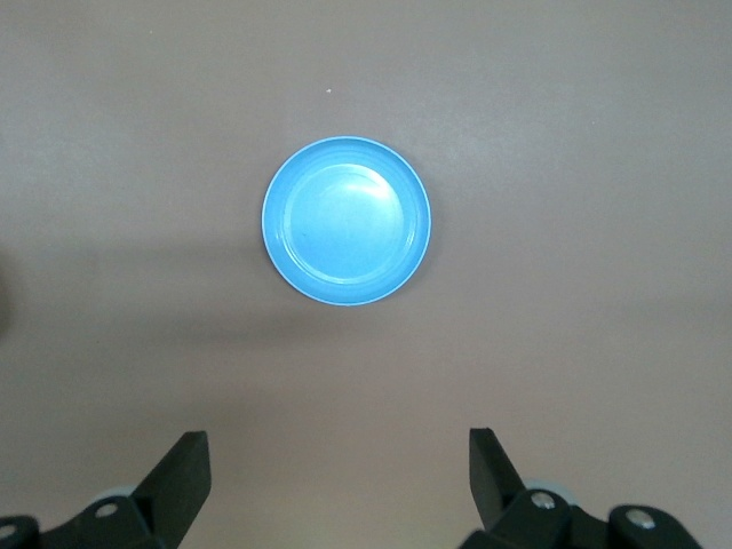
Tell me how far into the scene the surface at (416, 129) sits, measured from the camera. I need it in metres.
roughly 0.517 metres
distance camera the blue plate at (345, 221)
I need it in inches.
roughly 20.9 inches
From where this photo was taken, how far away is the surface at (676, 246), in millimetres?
roughly 547 millimetres
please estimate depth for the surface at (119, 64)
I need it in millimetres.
roughly 500 millimetres
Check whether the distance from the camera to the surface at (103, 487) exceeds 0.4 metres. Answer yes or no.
yes
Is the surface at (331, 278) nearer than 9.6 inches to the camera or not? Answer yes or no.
no
